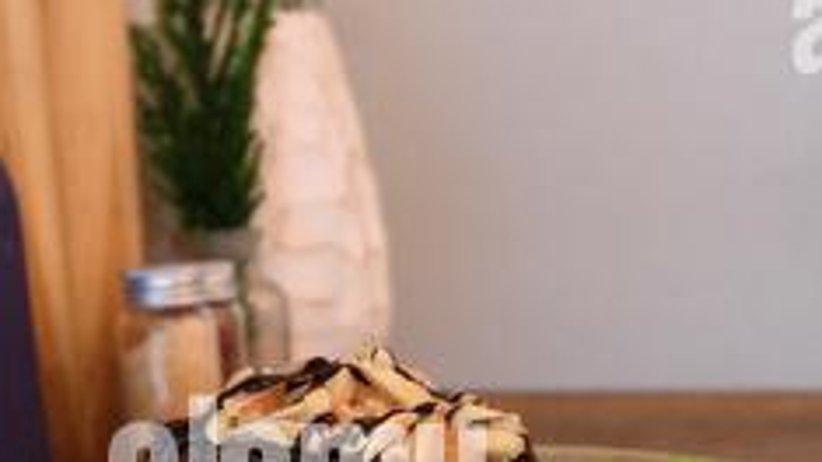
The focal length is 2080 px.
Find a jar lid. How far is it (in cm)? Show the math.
Position in the image: (183, 285)
Opposite edges: (127, 288), (236, 281)
Size in pixels = √((236 - 127)² + (288 - 281)²) = 109 px
Physical size ≈ 3.6 cm
Distance from the camera = focal length × physical size / size in pixels = 2080 × 3.6 / 109 = 68.7 cm
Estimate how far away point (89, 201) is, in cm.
74.8
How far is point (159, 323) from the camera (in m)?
0.710
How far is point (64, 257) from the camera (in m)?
0.733
